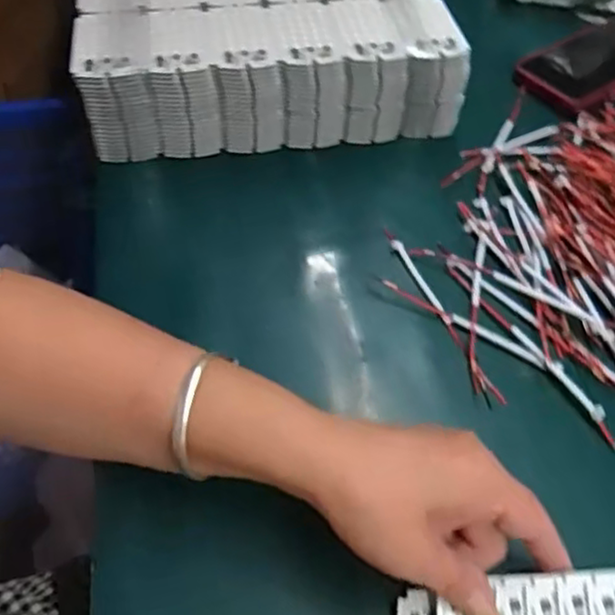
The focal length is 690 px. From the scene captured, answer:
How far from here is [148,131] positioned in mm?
518

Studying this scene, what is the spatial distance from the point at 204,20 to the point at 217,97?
7.8 centimetres

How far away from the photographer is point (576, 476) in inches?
16.76

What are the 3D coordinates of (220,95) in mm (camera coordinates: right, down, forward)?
(-65, -161, 502)

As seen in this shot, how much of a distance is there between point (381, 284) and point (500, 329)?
3.37 inches

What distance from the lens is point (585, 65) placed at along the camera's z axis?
2.633 ft

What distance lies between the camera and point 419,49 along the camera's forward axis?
0.517 meters

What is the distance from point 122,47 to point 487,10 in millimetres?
476

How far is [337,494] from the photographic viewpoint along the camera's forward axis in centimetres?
33.1

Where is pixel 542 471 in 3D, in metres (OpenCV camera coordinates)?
(0.140, 0.094, 0.430)

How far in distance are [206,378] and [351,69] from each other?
278 mm

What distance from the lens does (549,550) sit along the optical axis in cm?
35.6

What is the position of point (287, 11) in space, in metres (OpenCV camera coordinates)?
(-0.017, -0.246, 0.542)

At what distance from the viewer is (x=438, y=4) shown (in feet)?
1.804

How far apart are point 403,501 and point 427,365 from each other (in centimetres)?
14.2

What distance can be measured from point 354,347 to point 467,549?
0.140 meters

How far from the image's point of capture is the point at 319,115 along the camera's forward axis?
541 mm

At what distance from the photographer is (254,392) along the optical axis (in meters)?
0.351
